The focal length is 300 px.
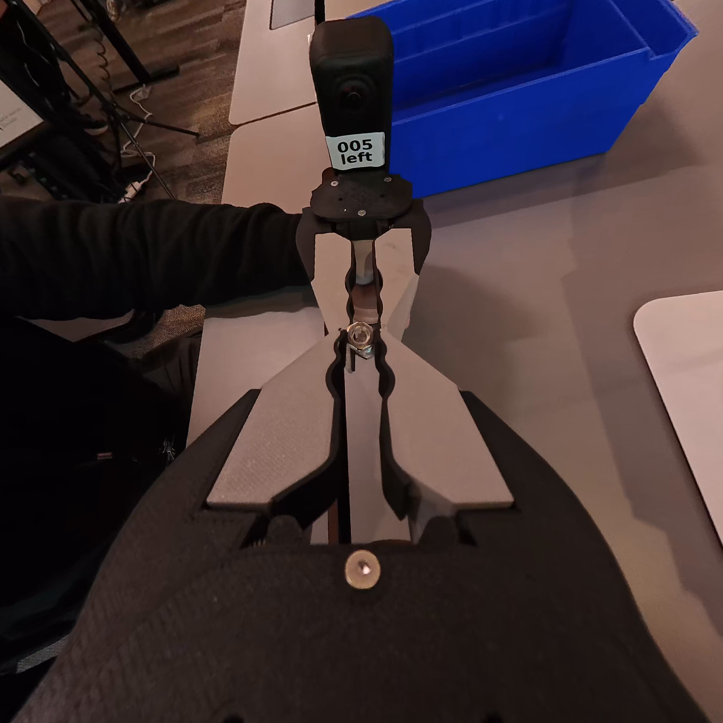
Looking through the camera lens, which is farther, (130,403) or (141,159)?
(141,159)

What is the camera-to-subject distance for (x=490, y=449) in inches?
2.97

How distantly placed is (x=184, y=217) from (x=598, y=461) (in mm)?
448

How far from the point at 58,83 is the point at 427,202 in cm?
206.8

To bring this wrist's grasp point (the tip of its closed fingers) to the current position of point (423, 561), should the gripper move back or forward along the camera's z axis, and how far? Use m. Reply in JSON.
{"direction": "back", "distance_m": 0.102}

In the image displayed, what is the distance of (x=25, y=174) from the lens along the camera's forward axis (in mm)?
2098

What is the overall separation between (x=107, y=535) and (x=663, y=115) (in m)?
0.815

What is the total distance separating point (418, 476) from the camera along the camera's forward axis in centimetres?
6.9

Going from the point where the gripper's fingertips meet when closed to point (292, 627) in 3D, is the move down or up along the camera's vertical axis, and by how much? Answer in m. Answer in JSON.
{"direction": "down", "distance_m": 0.053}

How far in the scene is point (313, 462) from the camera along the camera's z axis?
2.83 inches

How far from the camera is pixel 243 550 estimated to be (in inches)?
2.06

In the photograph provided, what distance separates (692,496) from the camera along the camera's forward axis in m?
0.225

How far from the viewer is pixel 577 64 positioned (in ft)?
1.229

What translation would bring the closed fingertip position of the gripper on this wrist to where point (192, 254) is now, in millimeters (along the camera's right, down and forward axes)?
(-179, -98, 168)

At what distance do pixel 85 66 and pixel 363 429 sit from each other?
4.152 metres

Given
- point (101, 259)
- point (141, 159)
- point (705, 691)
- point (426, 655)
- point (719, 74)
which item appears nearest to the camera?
point (426, 655)

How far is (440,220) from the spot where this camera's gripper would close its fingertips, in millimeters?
273

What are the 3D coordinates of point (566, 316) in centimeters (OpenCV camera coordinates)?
(19.5, -4.3, 29.0)

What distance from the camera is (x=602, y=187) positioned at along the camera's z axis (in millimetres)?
329

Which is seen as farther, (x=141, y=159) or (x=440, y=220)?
(x=141, y=159)

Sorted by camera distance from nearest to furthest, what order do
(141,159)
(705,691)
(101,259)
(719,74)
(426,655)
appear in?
(426,655)
(705,691)
(101,259)
(719,74)
(141,159)

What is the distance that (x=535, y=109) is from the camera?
284 mm

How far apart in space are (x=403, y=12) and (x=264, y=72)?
0.316 meters

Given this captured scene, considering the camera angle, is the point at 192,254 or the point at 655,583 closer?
the point at 655,583

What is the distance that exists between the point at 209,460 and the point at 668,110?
0.564 metres

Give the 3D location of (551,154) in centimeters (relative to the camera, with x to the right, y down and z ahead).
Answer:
(20.9, -22.9, 33.5)

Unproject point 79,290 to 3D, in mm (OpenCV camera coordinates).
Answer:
(-310, -78, 333)
